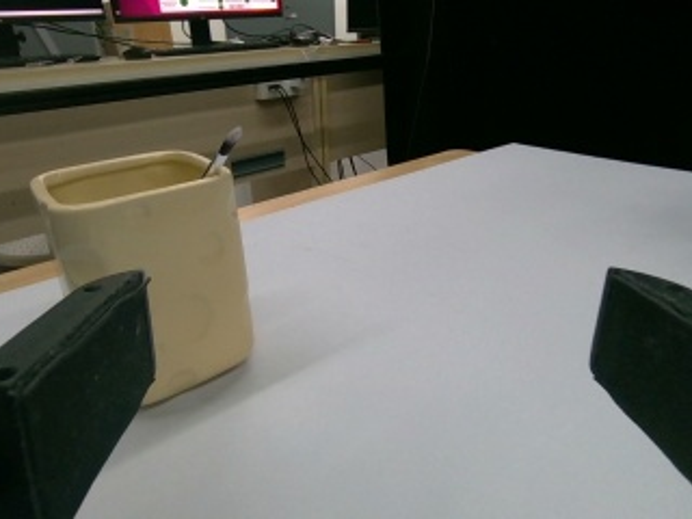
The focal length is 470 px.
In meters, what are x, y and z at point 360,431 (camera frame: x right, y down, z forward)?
(0.006, 0.079, 0.216)

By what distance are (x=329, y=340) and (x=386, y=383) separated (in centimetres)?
4.9

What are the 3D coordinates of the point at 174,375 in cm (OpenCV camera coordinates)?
(-8.5, 5.7, 22.7)

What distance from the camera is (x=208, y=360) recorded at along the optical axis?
0.24m

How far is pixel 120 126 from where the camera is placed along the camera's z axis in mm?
1320

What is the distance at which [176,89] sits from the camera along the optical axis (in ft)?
3.49

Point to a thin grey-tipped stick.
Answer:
[225,150]

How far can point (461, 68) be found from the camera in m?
1.59

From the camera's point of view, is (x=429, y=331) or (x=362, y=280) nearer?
(x=429, y=331)

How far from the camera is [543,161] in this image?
635 mm

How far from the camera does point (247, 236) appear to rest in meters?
0.43

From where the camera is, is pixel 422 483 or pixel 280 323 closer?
pixel 422 483

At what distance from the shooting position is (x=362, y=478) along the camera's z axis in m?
0.19

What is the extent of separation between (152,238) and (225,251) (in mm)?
37

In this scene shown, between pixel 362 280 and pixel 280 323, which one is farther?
pixel 362 280

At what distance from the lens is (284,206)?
1.870ft

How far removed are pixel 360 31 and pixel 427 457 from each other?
2.42m

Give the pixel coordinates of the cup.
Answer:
[154, 269]

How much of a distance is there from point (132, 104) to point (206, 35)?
0.60 metres
